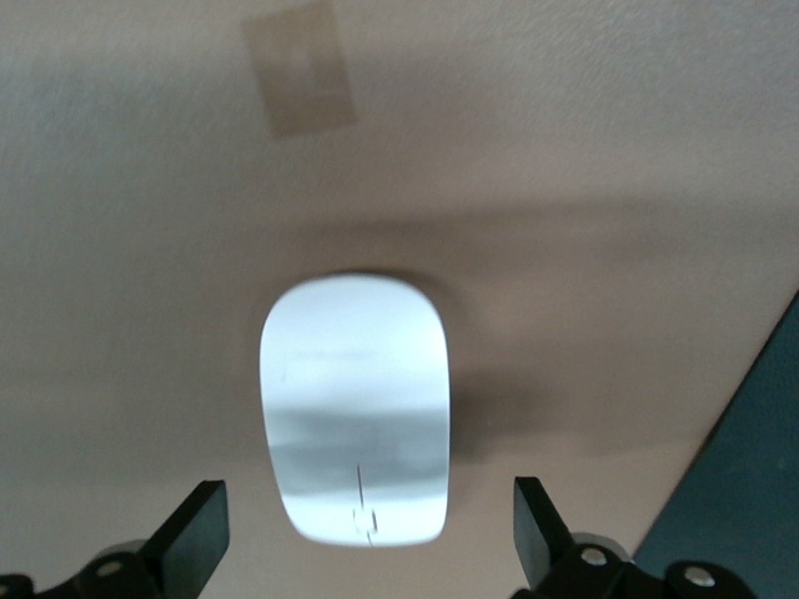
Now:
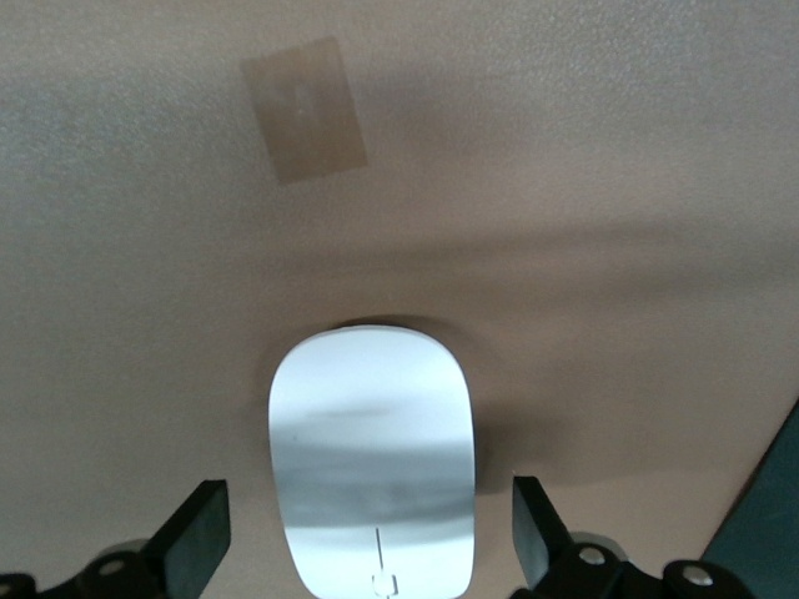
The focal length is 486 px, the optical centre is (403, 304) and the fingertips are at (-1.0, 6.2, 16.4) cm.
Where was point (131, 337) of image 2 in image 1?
[134, 282]
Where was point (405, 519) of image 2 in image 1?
[386, 474]
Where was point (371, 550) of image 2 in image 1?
[353, 491]
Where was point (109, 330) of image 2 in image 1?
[113, 274]
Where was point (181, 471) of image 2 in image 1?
[178, 411]
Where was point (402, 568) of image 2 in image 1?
[383, 514]
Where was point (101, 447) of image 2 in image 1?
[104, 388]
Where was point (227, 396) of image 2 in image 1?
[222, 339]
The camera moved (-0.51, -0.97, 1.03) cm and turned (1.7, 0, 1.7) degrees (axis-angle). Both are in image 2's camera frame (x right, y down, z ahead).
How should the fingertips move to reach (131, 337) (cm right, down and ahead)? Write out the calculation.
Same point in image 1: (134, 282)
Lens distortion: small
Without the rotation = (134, 282) rotated by (-1.7, 0, -1.7) degrees = (134, 304)
Shift in y = 304 - 337 = -33 px
Pixels from centre = 304 - 304 = 0 px
Depth = (focal length * move down - pixels from centre * move ahead) / shift = (486 * (-0.97) - 0 * 1.03) / (-33) = (-471.42 - 0) / (-33) = -471.42 / (-33) = 14.3 cm
Right of the camera = (x - centre x) * depth / focal length = (131 - 403) * 14.3 / 486 = -8.0 cm
Down from the camera = (y - centre y) * depth / focal length = (337 - 304) * 14.3 / 486 = 1.0 cm
Offset = (right, down, depth) - fingertips = (-8.0, 1.0, 14.3) - (-1.0, 6.2, 16.4) = (-7.0, -5.2, -2.1) cm
Is that point where the fingertips would close? no
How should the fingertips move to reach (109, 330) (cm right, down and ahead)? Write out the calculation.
Same point in image 1: (113, 274)
Lens distortion: small
Without the rotation = (113, 274) rotated by (-1.7, 0, -1.7) degrees = (113, 297)
Shift in y = 297 - 330 = -33 px
Pixels from centre = 297 - 304 = -7 px
Depth = (focal length * move down - pixels from centre * move ahead) / shift = (486 * (-0.97) - (-7) * 1.03) / (-33) = (-471.42 - (-7.21)) / (-33) = -464.21 / (-33) = 14.1 cm
Right of the camera = (x - centre x) * depth / focal length = (109 - 403) * 14.1 / 486 = -8.5 cm
Down from the camera = (y - centre y) * depth / focal length = (330 - 304) * 14.1 / 486 = 0.8 cm
Offset = (right, down, depth) - fingertips = (-8.5, 0.8, 14.1) - (-1.0, 6.2, 16.4) = (-7.5, -5.4, -2.3) cm
Is that point where the fingertips would close? no
